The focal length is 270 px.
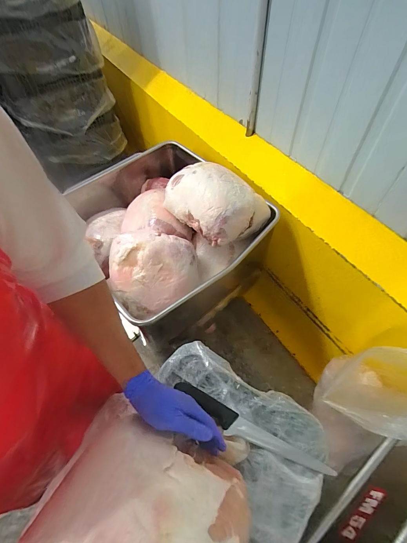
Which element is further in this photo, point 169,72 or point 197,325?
point 169,72

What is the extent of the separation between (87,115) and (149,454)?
1.82 m

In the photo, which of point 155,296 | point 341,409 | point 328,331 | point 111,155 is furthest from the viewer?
point 111,155

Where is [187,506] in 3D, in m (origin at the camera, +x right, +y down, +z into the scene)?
(-0.020, 0.295, 0.335)

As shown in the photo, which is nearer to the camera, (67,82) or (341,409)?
(341,409)

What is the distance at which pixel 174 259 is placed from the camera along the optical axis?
0.81m

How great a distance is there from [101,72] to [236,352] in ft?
5.64

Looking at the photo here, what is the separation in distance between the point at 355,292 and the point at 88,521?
33.85 inches

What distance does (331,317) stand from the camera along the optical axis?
1.02 meters

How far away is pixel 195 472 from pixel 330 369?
784 millimetres

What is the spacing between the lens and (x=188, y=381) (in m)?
0.58

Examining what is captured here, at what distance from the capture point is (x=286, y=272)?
1.16m

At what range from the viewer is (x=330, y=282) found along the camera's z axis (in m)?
0.95

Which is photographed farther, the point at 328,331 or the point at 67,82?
the point at 67,82

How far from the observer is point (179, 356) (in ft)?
2.00

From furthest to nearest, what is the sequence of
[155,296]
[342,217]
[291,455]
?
[342,217]
[155,296]
[291,455]

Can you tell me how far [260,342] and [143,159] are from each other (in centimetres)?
106.7

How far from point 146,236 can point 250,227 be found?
1.140 feet

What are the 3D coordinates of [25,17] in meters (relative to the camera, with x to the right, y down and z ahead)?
(-0.792, -1.131, 1.186)

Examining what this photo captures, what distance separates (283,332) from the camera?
1338 mm

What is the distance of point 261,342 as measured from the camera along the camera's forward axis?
1.36 meters

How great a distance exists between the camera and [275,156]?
108.2 centimetres

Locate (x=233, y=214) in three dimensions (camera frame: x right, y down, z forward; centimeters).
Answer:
(9.4, -17.5, 82.1)
